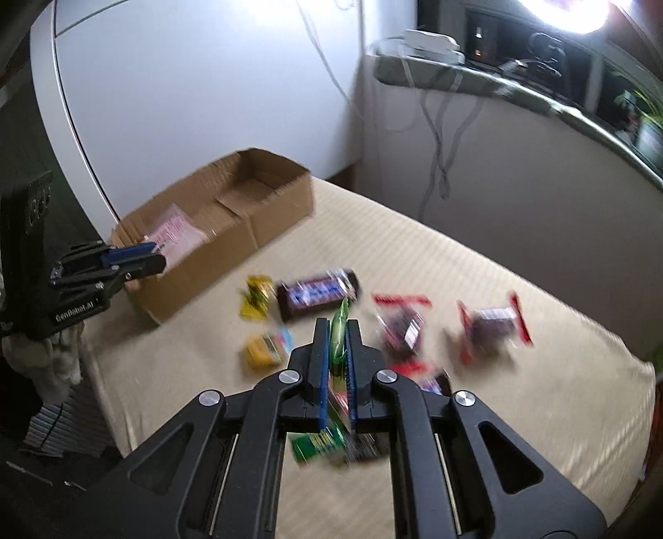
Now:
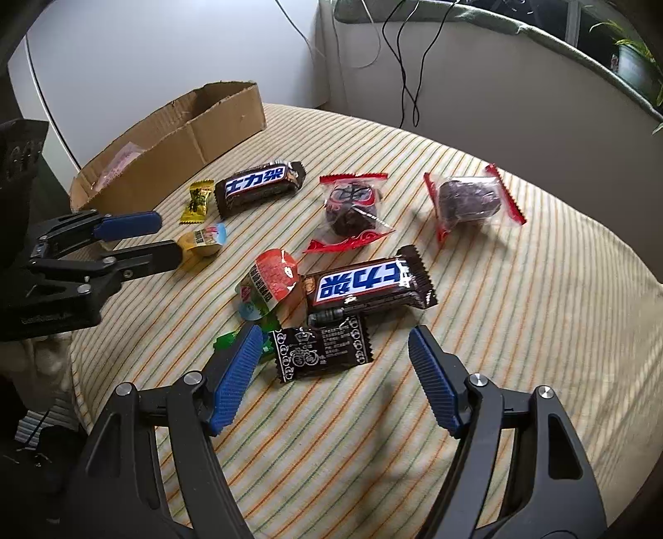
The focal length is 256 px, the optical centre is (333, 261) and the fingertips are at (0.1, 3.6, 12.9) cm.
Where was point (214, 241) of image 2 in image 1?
[285, 353]
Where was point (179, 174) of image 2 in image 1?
[233, 259]
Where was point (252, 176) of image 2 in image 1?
[315, 289]
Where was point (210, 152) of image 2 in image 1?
[262, 239]
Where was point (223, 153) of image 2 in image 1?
[274, 238]
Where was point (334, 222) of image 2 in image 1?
[389, 350]
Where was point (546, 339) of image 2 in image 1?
[528, 433]
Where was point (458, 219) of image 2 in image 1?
[481, 344]
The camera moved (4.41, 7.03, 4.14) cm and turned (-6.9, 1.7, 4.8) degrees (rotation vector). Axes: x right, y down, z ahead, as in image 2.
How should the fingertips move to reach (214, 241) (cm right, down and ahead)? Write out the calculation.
Same point in image 1: (285, 353)
Lens distortion: too large to triangulate
Depth by eye ≈ 16.7 cm
Right of the camera ≈ -8.4 cm
Down from the camera ≈ -1.4 cm
From the fingertips = (right, down, depth) − fingertips = (-8.4, -1.4, 16.7) − (0.1, 3.6, 12.9) = (-8.5, -5.0, 3.8) cm
Would closing now pinch that exact spot? no
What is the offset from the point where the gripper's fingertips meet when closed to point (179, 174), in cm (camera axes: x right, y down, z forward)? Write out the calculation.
Same point in image 1: (233, 259)
Lens distortion: too large to triangulate
Depth by eye ≈ 22.9 cm
Right of the camera ≈ -16.8 cm
Down from the camera ≈ -9.4 cm
From the fingertips = (right, down, depth) − fingertips = (-16.8, -9.4, 22.9) − (0.1, 3.6, 12.9) = (-16.9, -13.0, 10.0) cm
Would closing now pinch that exact spot? no
